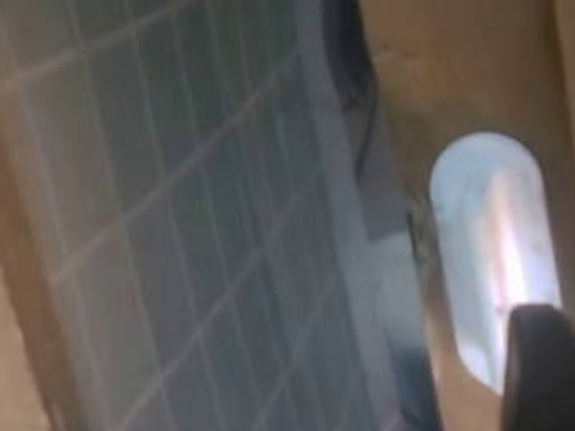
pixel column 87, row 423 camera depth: 0.21 metres.
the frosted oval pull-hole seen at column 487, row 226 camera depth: 0.14 metres.
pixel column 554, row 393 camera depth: 0.09 metres.
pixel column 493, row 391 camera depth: 0.15 metres.
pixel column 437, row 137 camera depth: 0.15 metres.
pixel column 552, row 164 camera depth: 0.14 metres.
